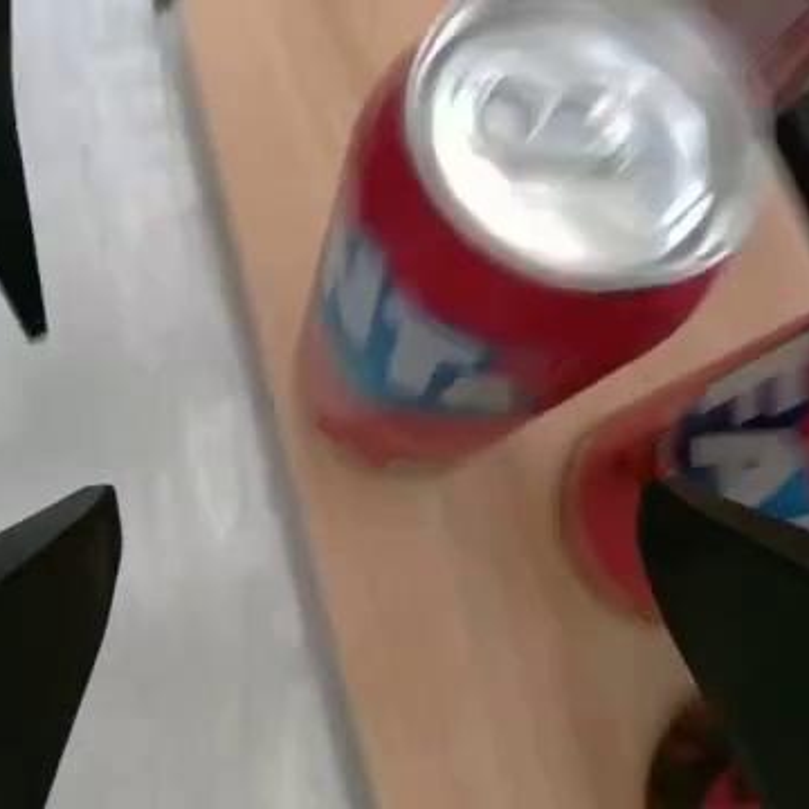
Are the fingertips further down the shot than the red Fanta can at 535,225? Yes.
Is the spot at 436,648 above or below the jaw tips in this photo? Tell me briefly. The spot at 436,648 appears below the jaw tips in the photo.
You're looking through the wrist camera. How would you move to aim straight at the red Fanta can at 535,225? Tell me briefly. Move 0.024 meters right and 0.042 meters up to align with the red Fanta can at 535,225.
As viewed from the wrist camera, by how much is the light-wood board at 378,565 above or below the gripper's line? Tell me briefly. The light-wood board at 378,565 is 0.064 meters down.
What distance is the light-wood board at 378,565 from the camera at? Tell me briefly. Estimated at 0.212 meters.
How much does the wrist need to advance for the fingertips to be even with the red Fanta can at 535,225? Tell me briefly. 0.017 meters in the pointing direction.
